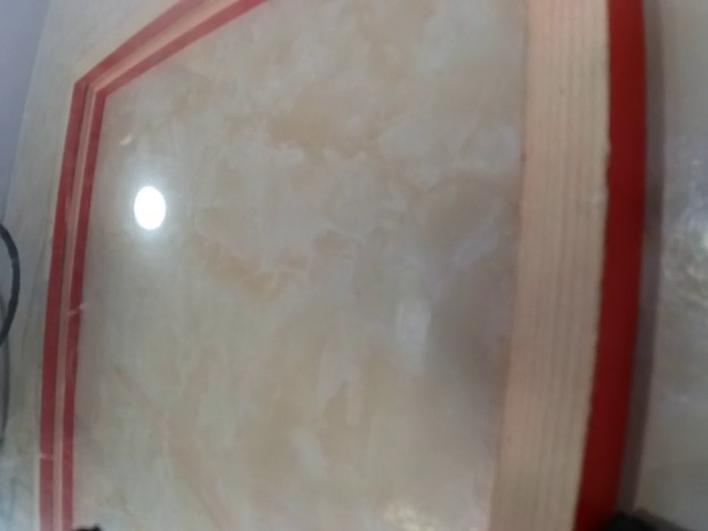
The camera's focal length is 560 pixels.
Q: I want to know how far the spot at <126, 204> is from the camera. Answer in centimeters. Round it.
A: roughly 28 cm
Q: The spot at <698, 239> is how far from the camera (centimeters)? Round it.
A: roughly 9 cm
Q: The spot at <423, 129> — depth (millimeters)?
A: roughly 138 mm
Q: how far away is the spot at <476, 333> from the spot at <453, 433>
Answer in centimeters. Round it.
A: roughly 2 cm
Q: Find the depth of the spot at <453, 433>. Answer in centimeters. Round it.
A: roughly 12 cm
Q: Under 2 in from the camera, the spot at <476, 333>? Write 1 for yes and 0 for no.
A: 0
